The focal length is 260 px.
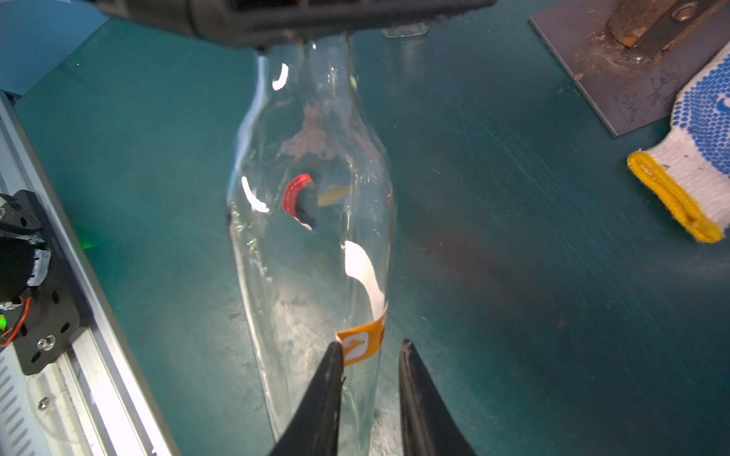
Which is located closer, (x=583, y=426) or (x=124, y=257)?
(x=583, y=426)

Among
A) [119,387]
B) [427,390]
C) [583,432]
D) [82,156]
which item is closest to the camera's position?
[427,390]

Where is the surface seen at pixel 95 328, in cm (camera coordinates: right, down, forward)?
(-27.1, 10.9, 25.7)

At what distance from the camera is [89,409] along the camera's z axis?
237 mm

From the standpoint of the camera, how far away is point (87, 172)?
314 mm

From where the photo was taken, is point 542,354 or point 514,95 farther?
point 514,95

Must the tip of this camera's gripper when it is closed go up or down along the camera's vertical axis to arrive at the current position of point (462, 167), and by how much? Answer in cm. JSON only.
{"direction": "up", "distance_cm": 9.0}

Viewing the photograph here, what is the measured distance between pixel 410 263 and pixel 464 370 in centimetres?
8.5

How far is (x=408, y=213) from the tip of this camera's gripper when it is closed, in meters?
0.156

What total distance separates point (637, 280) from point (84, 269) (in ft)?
1.709

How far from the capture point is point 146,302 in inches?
10.08

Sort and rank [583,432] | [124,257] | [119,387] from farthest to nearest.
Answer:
[124,257] > [119,387] > [583,432]

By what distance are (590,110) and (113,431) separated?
0.508 meters

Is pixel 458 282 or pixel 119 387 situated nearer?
pixel 458 282

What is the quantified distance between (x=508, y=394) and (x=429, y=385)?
167 mm

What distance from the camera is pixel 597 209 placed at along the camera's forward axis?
21.3 centimetres

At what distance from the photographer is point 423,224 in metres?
0.232

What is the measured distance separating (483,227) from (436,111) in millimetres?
118

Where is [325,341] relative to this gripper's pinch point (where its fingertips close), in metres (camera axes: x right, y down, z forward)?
(-0.035, 0.050, 0.120)

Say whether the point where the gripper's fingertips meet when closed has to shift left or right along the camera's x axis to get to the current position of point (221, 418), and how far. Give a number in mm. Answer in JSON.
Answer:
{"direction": "left", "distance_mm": 123}

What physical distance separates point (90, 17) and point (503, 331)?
0.662 meters

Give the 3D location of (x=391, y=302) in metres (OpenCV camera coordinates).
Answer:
(0.022, 0.072, 0.219)

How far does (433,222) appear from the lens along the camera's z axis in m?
0.231

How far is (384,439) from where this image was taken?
7.66 inches

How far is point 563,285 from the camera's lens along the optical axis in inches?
7.97

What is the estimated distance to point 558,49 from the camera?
255 millimetres

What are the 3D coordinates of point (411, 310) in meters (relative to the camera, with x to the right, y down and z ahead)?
(0.039, 0.077, 0.215)
